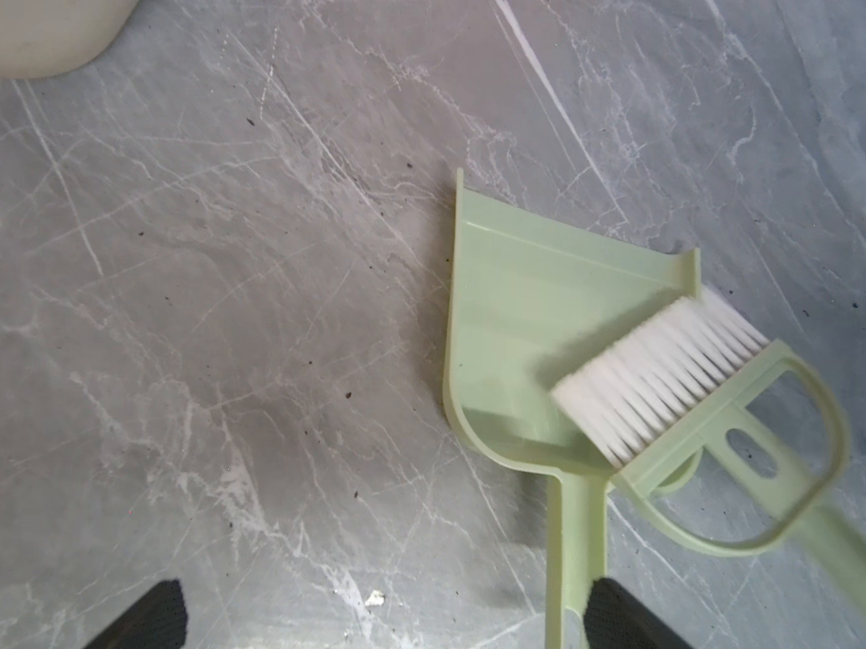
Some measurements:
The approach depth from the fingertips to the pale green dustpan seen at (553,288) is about 5 in.
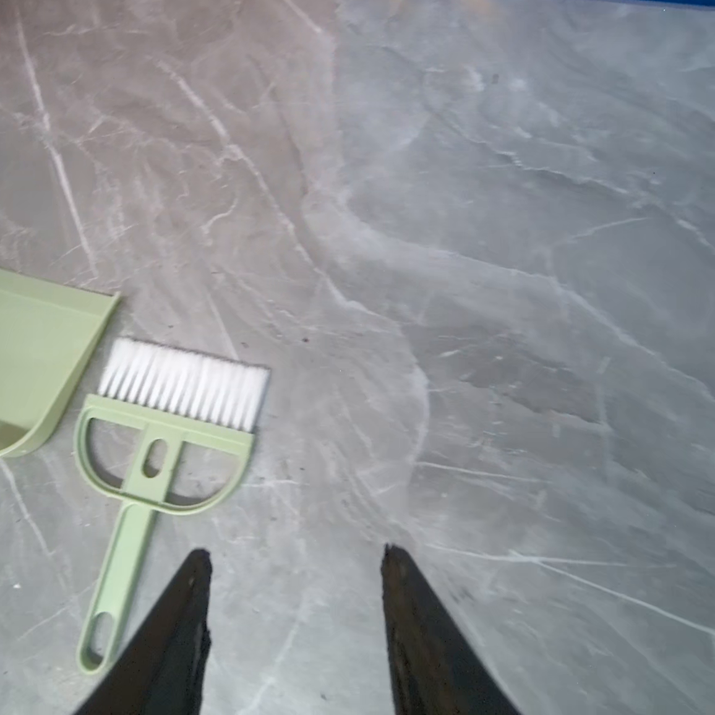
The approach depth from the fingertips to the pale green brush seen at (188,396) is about 6 in.
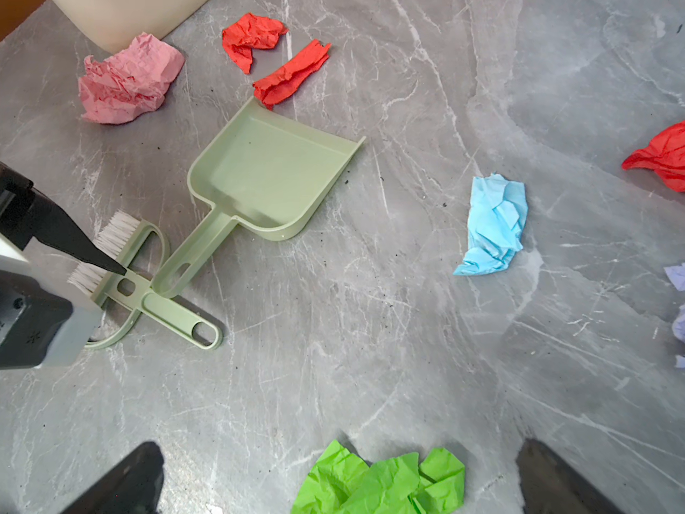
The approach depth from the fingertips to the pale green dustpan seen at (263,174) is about 10 in.
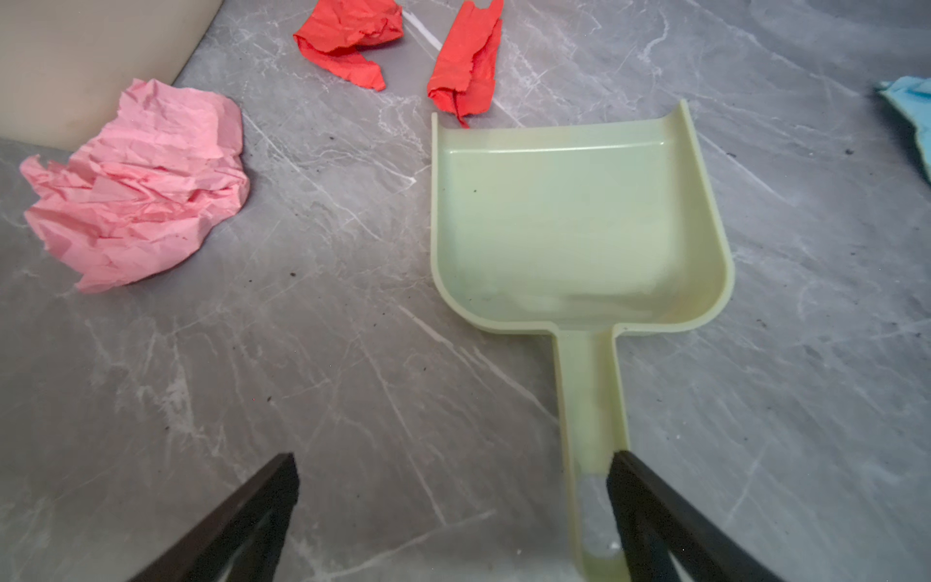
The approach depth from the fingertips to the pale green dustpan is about 4 in.
